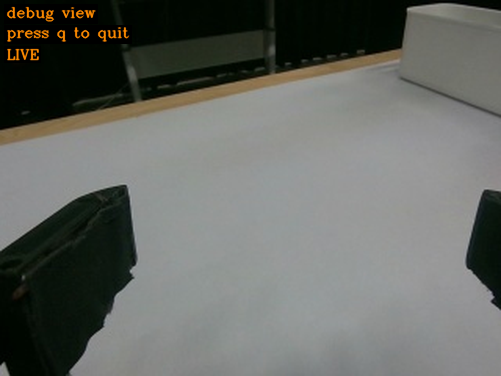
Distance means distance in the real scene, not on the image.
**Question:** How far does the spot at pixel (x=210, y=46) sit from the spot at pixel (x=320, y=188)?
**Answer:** 65.1 in

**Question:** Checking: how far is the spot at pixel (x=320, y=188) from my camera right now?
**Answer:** 11.6 in

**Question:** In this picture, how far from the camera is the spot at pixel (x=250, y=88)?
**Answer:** 21.6 in

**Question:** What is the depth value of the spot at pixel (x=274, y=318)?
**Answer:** 7.8 in

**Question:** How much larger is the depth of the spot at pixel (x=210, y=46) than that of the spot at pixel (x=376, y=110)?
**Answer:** 52.7 in

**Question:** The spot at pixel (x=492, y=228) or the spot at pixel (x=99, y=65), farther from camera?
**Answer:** the spot at pixel (x=99, y=65)

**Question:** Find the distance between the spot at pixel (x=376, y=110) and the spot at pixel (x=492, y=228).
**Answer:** 14.5 in

